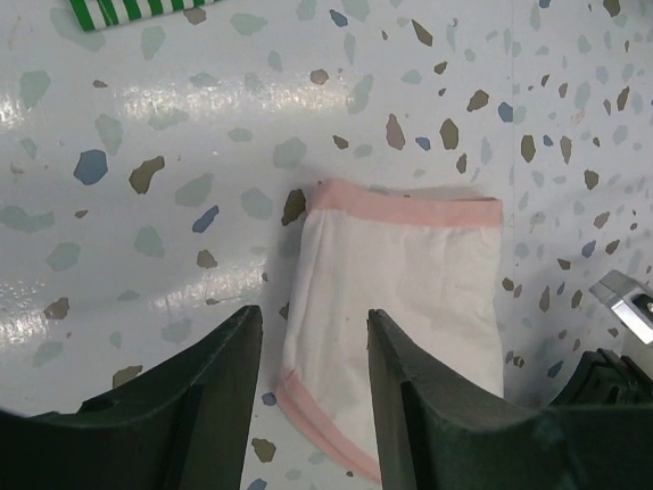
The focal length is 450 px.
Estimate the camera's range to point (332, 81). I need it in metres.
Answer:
0.232 m, roughly.
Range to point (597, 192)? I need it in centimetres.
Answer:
34.5 cm from the camera.
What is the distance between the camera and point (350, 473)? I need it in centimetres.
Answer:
28.5 cm or so.
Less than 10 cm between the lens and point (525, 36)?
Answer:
no
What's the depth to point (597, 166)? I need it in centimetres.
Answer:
It's 34.0 cm away.
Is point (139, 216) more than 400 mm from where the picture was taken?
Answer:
no
